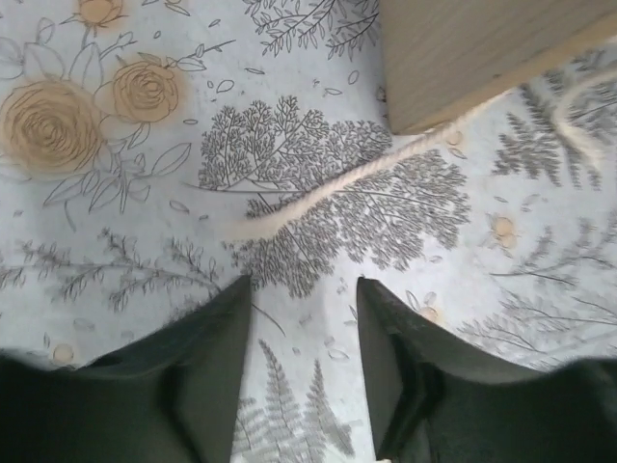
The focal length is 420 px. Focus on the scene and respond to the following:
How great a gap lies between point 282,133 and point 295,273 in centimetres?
6.4

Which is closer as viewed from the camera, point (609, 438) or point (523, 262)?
point (609, 438)

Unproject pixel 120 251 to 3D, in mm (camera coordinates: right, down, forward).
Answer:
(-79, 8, 175)

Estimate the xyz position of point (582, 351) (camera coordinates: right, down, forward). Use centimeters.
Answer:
(14.9, 6.5, 22.0)

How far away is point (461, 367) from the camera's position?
0.070 metres

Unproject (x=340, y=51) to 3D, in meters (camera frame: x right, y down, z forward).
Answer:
(0.015, -0.084, 0.194)

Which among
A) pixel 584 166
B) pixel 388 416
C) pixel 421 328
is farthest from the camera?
pixel 584 166

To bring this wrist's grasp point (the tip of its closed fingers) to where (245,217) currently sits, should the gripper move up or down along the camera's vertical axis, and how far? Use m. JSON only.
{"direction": "up", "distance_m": 0.027}

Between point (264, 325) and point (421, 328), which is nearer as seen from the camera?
point (421, 328)

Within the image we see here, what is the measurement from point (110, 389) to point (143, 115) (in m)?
0.158

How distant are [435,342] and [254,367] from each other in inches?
4.61

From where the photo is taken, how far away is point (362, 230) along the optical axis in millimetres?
196

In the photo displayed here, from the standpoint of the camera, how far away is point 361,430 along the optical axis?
7.68 inches

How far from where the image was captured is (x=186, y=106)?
0.180 m

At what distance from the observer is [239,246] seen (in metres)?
0.185

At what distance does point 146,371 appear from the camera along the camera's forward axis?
0.065 meters

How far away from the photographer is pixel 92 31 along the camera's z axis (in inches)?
6.81

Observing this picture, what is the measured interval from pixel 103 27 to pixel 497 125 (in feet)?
0.621

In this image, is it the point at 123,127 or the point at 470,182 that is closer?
the point at 123,127

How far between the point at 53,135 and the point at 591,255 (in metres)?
0.269

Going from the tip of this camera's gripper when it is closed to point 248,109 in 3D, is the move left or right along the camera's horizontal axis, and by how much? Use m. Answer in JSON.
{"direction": "left", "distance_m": 0.026}

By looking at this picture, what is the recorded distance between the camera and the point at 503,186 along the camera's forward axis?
0.693 ft

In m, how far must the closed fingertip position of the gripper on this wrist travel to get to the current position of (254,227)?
0.049

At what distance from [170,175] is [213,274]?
0.047 meters

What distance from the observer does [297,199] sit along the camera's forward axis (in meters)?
0.190

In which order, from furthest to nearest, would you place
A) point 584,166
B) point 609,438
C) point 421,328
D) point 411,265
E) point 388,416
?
1. point 584,166
2. point 411,265
3. point 421,328
4. point 388,416
5. point 609,438

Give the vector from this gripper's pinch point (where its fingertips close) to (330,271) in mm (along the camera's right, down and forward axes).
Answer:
(11, -2, 44)
